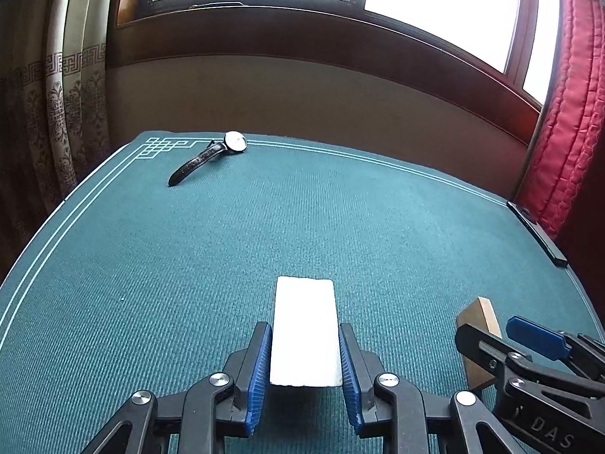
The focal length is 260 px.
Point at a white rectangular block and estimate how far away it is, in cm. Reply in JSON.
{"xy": [304, 354], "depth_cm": 9.5}
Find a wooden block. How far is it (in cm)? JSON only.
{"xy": [480, 315], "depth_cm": 14.3}
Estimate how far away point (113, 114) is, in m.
0.439
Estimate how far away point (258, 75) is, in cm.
42.0
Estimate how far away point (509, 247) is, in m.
0.269
